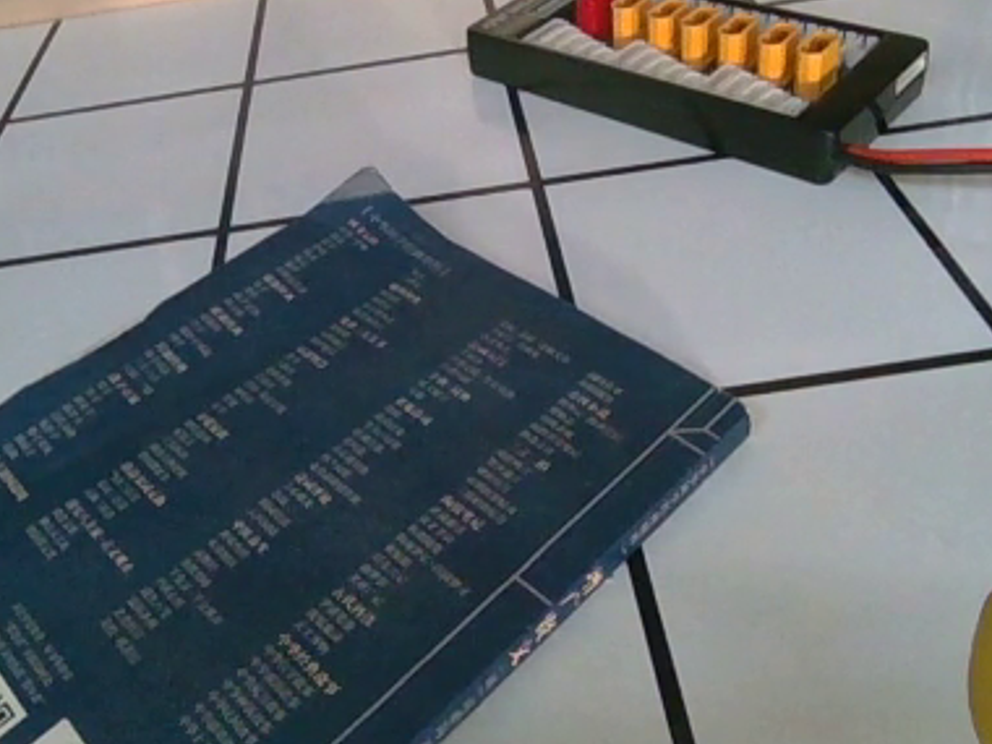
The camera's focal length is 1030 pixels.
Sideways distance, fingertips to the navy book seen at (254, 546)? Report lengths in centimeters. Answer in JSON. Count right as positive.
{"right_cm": -4.0}
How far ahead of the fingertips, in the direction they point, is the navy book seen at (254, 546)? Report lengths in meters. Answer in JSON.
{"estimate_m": 0.096}
